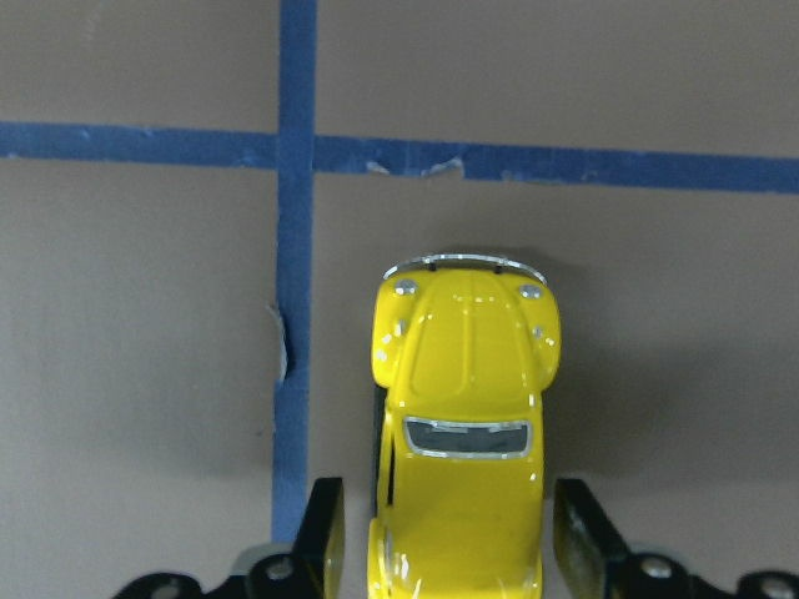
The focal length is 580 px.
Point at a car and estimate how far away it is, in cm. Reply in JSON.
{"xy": [467, 323], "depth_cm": 14.3}
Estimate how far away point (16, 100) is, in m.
0.163
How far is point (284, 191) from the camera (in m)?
0.166
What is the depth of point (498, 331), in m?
0.143
